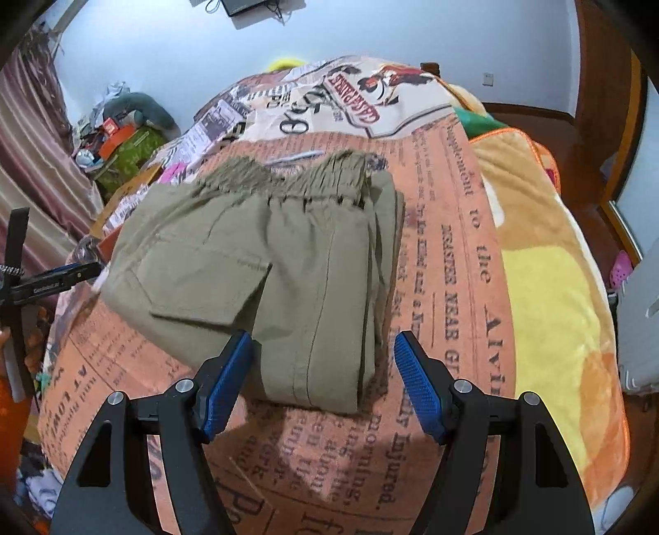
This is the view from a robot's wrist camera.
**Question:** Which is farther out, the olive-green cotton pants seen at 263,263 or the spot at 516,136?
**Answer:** the spot at 516,136

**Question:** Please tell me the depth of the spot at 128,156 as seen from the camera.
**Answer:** about 112.0cm

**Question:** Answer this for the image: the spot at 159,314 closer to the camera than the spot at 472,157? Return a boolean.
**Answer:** true

